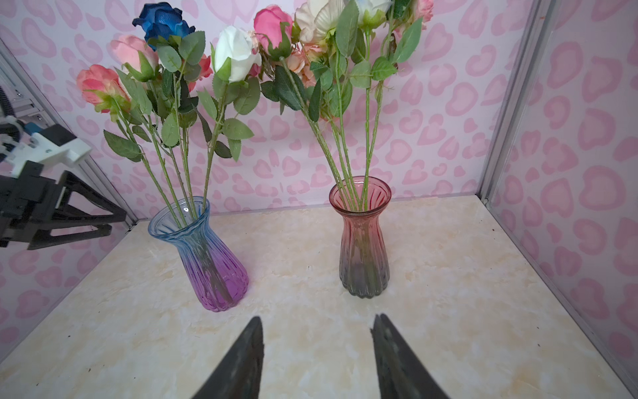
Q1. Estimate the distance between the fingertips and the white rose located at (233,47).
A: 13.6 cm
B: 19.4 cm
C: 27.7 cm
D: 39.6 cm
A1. C

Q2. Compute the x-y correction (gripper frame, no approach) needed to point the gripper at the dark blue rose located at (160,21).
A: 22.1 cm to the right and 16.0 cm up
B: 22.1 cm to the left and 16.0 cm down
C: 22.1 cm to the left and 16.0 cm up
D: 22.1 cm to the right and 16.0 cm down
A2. C

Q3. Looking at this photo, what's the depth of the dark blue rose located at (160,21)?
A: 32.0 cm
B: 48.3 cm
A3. A

